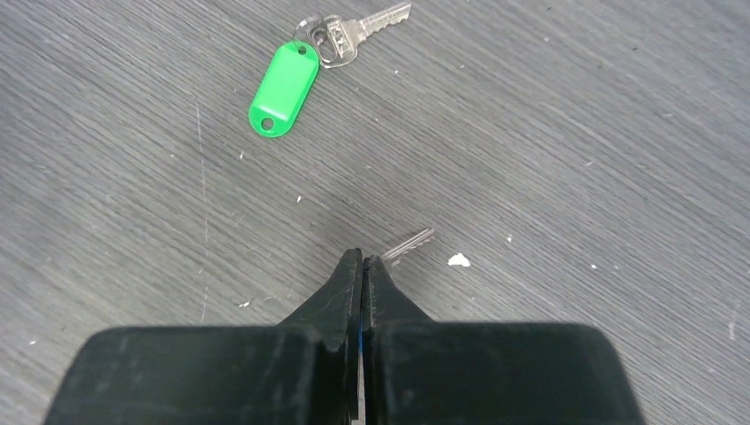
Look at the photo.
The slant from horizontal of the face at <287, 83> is 1°.
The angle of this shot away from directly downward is 4°.
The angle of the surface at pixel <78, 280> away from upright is 90°.
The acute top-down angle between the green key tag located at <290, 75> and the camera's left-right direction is 66°.
